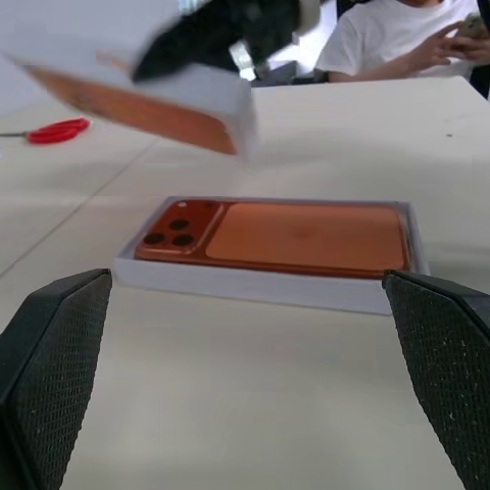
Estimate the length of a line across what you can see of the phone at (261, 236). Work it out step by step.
Real span ≈ 16.0 cm
Edges: (145, 233), (408, 242)
Span in the image = sqrt((408 - 145)^2 + (242 - 233)^2) = 263 px
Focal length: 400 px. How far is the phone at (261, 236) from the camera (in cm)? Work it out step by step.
Depth = focal length * real span / span in the image = 400 * 16.0 / 263 = 24.3 cm
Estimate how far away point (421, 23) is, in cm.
102.2
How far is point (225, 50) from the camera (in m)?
0.23
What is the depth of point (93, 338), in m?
0.09
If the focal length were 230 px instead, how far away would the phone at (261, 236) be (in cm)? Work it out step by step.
Depth = focal length * real span / span in the image = 230 * 16.0 / 263 = 14.0 cm
